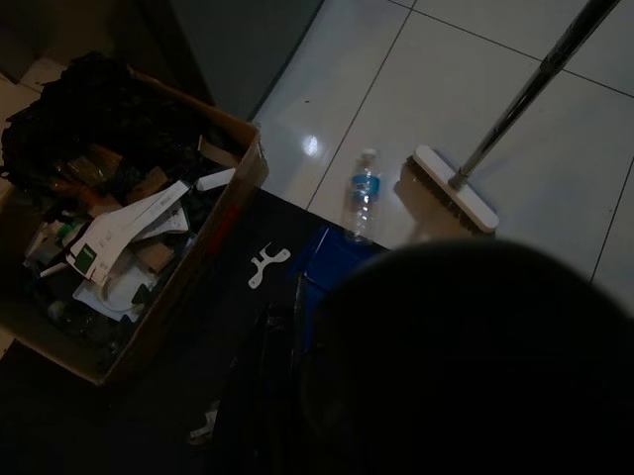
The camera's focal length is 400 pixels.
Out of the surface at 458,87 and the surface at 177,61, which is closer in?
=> surface at 177,61
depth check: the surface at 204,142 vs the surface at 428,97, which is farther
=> surface at 428,97
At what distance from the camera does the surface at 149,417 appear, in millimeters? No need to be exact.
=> 719
